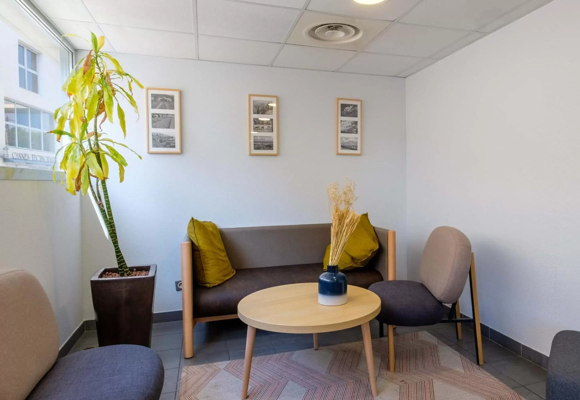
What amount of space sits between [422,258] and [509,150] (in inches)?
41.0

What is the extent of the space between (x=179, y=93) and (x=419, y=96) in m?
2.45

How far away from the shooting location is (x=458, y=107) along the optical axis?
10.1ft

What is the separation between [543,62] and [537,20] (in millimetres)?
300

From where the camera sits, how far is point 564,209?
2.22 meters

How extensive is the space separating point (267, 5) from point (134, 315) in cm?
222

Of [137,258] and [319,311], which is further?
[137,258]

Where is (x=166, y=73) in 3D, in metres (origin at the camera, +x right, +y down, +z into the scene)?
(-1.16, -1.18, 3.21)

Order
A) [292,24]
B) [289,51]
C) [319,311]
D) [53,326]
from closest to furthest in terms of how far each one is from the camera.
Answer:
[53,326]
[319,311]
[292,24]
[289,51]

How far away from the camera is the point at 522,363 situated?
2420mm

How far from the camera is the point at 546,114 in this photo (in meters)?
2.32

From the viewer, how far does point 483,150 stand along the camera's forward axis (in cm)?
283

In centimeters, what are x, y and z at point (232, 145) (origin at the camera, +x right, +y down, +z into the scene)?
(-57, -54, 339)

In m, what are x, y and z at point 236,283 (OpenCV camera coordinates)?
(-0.43, 0.68, 2.79)

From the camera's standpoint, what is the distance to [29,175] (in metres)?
2.13

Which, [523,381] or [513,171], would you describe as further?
[513,171]

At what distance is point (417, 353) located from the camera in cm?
255

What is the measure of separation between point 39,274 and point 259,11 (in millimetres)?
2257

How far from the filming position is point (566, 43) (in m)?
2.18

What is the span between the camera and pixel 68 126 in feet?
9.58

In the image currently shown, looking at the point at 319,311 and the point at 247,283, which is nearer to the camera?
the point at 319,311

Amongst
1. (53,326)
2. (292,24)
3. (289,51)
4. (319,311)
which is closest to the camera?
(53,326)

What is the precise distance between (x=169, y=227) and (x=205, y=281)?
823mm
